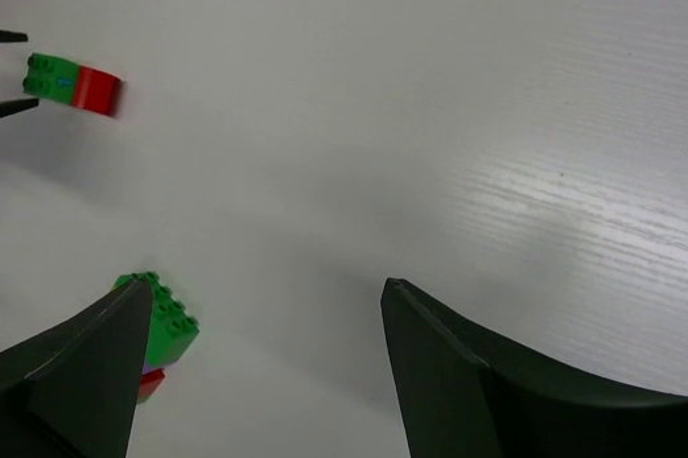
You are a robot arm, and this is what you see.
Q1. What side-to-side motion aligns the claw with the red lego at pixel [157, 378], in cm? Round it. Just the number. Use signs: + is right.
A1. -8

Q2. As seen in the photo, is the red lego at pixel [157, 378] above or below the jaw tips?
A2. below

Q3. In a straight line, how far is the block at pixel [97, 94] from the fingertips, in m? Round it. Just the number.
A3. 0.30

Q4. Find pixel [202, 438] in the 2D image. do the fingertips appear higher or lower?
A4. higher

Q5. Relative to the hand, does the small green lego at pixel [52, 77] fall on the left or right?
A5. left

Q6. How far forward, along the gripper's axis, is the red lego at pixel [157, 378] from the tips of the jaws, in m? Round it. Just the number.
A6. 0.08

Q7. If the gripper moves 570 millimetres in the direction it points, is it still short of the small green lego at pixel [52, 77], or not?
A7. no

